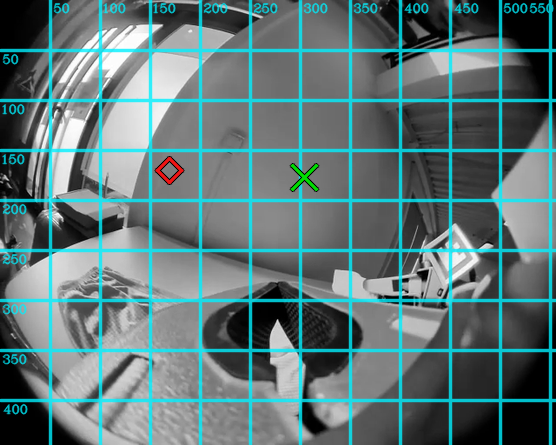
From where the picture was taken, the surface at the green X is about 71.1cm away.
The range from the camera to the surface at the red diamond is 46.9cm.
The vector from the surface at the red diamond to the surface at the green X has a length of 68.0cm.
